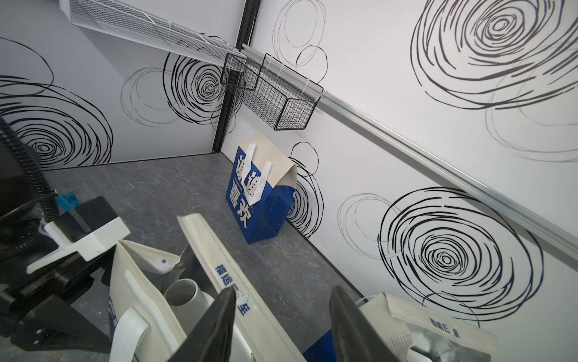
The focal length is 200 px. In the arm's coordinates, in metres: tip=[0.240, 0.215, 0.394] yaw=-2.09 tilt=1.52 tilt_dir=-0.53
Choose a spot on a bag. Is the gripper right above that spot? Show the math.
Bag: pixel (263, 175)
Going straight down, the gripper lands: below the image
Error right in the image ≈ 0.001 m
Error up in the image ≈ 0.413 m
Image right, in the arm's axes = (cos(yaw), sin(yaw)) = (cos(-2.09), sin(-2.09)) = (-0.496, -0.868)
Image up, in the arm's axes = (-sin(yaw), cos(yaw)) = (0.868, -0.496)
Move = error right * image right + error up * image up = 0.001 * (-0.496, -0.868) + 0.413 * (0.868, -0.496) = (0.358, -0.206) m
Target = tip + move = (0.240, 0.215) + (0.358, -0.206) = (0.598, 0.009) m
Length of the move = sqrt(0.358^2 + (-0.206)^2) = 0.413 m
Lined up (within 0.02 m)? 0.413 >= 0.02, so no
